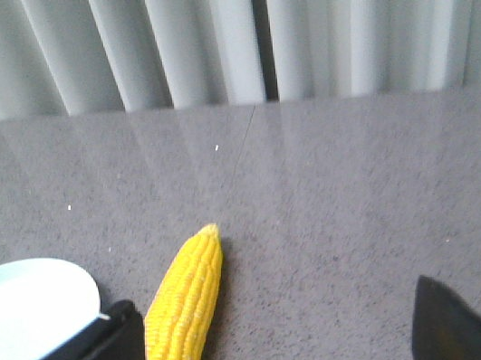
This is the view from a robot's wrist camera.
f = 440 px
[INFO] lateral correction for the corn: left 7 centimetres
[INFO] jaw tips to the plate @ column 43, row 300 forward along the approach axis: 25 centimetres
[INFO] the corn depth along approach from the fingertips: 17 centimetres
[INFO] hand lateral shift for the plate: left 21 centimetres
